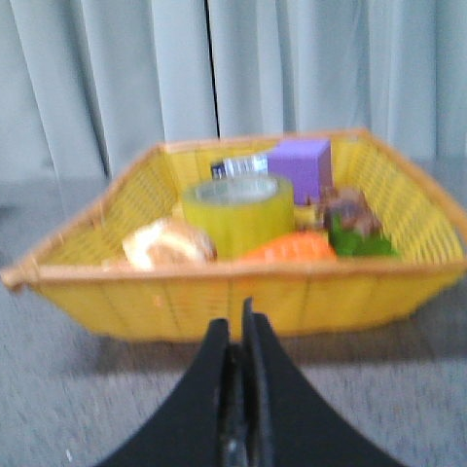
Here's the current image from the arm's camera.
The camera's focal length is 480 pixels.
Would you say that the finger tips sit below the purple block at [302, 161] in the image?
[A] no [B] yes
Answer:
[B] yes
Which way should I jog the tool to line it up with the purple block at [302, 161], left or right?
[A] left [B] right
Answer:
[B] right
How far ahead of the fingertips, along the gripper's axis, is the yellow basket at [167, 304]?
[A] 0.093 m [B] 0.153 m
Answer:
[B] 0.153 m
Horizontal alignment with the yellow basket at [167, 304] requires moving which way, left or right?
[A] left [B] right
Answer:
[A] left
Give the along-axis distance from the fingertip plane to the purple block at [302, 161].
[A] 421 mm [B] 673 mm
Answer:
[A] 421 mm
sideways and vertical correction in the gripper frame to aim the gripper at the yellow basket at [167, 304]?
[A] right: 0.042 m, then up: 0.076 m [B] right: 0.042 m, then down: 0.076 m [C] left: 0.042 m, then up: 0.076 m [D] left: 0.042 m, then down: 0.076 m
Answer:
[D] left: 0.042 m, then down: 0.076 m
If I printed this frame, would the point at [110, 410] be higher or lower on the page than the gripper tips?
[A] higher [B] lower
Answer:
[B] lower
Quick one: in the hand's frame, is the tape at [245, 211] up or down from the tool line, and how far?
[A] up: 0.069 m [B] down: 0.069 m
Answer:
[B] down: 0.069 m
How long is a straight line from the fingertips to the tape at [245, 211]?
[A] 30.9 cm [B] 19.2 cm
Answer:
[A] 30.9 cm
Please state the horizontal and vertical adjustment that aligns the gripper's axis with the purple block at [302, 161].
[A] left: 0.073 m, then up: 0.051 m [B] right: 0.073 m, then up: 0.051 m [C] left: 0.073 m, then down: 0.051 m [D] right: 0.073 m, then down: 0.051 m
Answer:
[D] right: 0.073 m, then down: 0.051 m
